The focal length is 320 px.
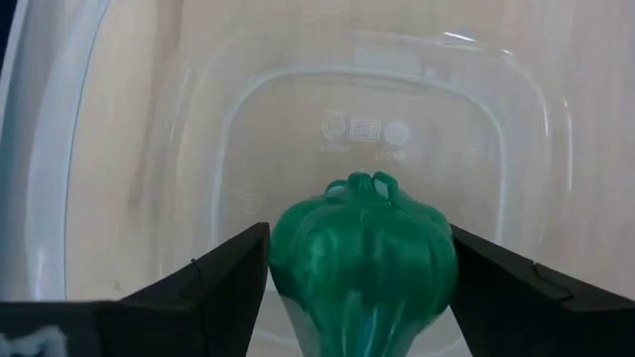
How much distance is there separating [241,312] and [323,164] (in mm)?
59

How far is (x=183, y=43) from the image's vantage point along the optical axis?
119 millimetres

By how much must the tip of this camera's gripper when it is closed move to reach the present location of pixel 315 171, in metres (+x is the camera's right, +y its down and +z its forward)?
(-0.012, -0.022, 0.009)

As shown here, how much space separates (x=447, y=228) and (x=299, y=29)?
85 millimetres

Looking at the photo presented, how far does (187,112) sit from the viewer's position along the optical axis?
0.393 ft

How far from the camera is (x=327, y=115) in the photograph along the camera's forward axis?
116 mm

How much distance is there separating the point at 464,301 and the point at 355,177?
0.045 metres

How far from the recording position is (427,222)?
8.2 centimetres

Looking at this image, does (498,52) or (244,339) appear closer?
(244,339)

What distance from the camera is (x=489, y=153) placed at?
11.3 centimetres

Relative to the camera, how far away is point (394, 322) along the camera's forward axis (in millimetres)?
74

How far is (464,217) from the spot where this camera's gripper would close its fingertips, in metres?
0.043

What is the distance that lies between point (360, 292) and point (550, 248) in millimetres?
84

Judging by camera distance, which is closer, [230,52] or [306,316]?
[306,316]

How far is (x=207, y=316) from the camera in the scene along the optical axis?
0.060 meters

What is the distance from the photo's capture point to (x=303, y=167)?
11.8 centimetres

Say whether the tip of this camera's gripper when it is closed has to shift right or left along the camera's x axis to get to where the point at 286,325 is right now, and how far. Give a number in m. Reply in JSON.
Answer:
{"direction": "left", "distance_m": 0.023}

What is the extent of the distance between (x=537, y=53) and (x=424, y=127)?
0.151 ft

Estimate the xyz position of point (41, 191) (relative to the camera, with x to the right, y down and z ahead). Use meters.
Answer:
(-0.111, 0.005, 0.127)

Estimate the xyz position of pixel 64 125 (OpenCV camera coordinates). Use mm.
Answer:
(-100, -21, 124)

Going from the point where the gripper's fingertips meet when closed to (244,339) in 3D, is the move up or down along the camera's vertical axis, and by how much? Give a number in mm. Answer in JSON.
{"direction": "down", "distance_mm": 22}

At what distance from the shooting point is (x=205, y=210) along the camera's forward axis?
0.121 m

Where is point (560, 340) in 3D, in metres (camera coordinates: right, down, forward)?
(0.042, 0.028, 0.056)

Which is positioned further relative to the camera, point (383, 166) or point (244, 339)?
point (383, 166)

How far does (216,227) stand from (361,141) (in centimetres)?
6.3
